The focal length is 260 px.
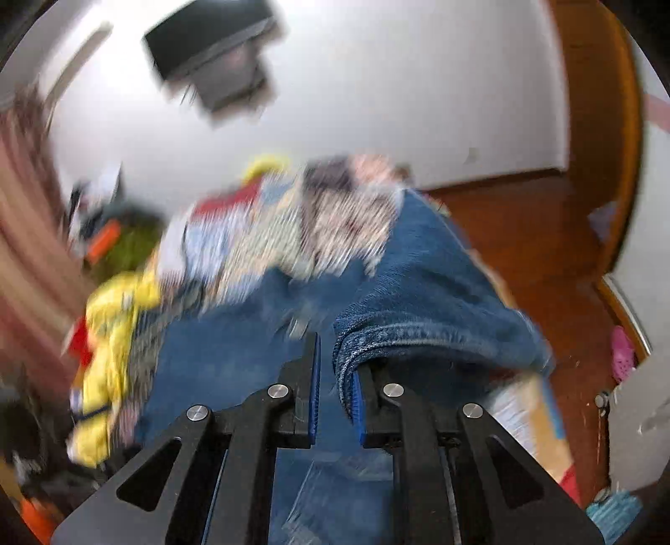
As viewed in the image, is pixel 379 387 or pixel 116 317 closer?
pixel 379 387

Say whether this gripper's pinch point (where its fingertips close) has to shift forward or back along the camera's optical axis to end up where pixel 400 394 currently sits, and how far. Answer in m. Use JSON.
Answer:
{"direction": "back", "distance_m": 0.056}

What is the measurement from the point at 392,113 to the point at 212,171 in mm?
1128

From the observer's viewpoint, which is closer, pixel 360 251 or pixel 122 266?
pixel 360 251

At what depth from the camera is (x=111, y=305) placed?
542 mm

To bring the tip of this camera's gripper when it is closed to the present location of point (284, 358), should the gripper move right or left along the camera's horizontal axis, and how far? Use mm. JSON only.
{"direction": "left", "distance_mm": 56}

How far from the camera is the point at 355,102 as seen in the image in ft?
3.783

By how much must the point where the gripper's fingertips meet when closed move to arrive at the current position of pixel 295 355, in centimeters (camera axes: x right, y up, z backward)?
(-4.2, -6.1, -18.4)

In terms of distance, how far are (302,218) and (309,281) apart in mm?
228

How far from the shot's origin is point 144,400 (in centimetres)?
36.2

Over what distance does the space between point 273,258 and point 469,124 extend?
147.7cm

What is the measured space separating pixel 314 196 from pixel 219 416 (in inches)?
23.93

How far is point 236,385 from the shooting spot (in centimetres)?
29.5

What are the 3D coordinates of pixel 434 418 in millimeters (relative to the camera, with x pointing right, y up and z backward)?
(32, -42, -64)

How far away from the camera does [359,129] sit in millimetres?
1263

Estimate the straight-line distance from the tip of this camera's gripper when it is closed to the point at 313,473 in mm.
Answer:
154

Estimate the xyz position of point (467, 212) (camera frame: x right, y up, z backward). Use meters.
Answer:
(0.807, 0.378, -1.305)

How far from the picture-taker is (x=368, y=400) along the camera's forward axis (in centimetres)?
7.5

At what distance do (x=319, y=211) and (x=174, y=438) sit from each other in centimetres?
58.3

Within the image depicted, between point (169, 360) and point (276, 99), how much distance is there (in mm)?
1338

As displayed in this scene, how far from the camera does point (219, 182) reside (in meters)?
1.447

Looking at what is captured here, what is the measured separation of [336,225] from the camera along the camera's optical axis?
0.569 metres

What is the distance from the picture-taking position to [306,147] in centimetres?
133.8

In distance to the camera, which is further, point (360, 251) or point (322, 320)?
point (360, 251)

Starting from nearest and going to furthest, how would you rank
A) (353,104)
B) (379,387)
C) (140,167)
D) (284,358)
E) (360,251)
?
(379,387)
(284,358)
(360,251)
(353,104)
(140,167)

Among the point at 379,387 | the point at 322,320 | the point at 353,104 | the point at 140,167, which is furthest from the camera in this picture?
the point at 140,167

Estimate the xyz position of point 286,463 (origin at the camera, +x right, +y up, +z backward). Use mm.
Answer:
(-39, -177, -197)
